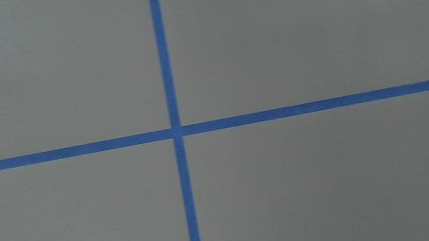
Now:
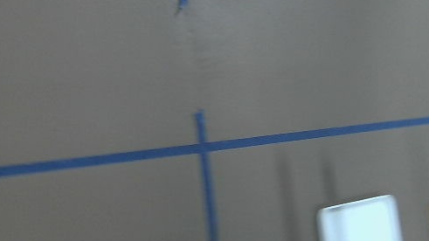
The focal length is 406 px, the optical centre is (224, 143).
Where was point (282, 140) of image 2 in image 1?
out of view
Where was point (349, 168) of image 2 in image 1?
out of view
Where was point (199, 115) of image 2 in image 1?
out of view
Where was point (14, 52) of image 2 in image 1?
out of view
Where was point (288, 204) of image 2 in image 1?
out of view
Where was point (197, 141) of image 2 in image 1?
out of view
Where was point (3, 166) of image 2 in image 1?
[388, 87]
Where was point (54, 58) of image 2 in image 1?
out of view
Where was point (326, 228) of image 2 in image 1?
out of view
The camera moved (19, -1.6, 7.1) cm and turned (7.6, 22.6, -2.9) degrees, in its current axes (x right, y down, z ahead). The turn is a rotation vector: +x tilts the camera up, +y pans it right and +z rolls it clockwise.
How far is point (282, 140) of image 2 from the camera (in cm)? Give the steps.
Match in image 1: out of view, so can't triangulate
Depth by eye ≈ 47.0 cm
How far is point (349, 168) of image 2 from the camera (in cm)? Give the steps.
Match in image 1: out of view, so can't triangulate
Depth by eye ≈ 50.0 cm
